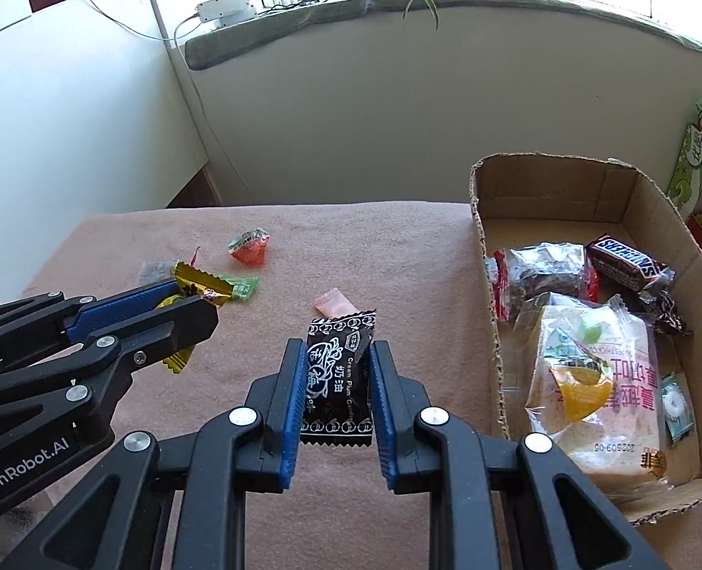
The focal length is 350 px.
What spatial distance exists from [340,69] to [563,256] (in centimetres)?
56.6

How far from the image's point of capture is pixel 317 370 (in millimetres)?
119

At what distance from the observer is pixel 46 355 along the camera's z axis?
0.105 m

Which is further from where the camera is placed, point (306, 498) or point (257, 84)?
point (257, 84)

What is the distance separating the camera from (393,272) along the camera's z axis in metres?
0.272

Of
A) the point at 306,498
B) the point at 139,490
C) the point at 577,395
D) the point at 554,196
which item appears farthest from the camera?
the point at 554,196

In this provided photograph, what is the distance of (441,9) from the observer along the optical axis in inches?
17.74

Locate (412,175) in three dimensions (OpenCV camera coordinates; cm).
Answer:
(13.6, -23.7, 72.3)

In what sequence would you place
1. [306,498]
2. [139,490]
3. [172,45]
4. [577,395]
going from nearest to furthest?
[139,490] → [577,395] → [306,498] → [172,45]

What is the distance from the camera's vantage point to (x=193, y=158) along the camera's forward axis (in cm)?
75.9

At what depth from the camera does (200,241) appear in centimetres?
34.6

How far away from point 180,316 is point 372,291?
16.5 cm

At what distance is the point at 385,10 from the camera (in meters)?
0.471

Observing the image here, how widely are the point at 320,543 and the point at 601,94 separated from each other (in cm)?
79.3

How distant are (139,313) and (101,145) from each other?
0.585 metres

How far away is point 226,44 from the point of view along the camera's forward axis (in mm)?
561

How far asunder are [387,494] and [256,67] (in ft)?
2.424

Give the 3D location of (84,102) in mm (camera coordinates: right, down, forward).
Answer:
(-480, -323, 422)

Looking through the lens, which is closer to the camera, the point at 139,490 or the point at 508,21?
the point at 139,490

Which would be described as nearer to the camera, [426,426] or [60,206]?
[426,426]

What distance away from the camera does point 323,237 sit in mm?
315

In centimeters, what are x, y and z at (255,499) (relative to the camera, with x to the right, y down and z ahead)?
(-5.3, 12.6, 16.9)

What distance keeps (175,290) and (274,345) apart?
114 mm
